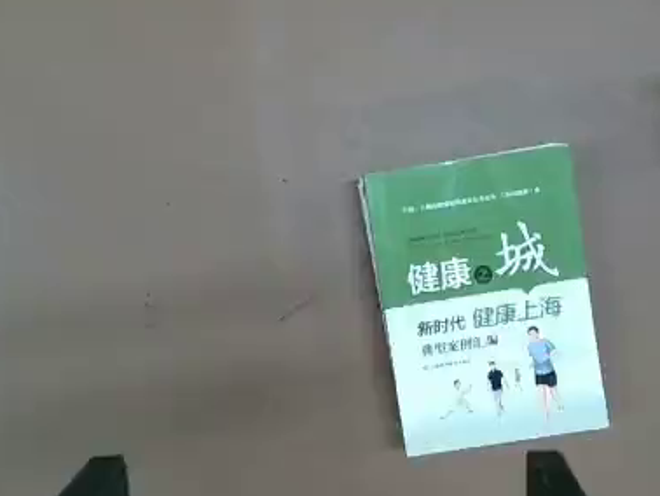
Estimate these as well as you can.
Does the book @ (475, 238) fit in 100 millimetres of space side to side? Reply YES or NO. NO
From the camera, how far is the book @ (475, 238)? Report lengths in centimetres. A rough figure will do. around 56 centimetres
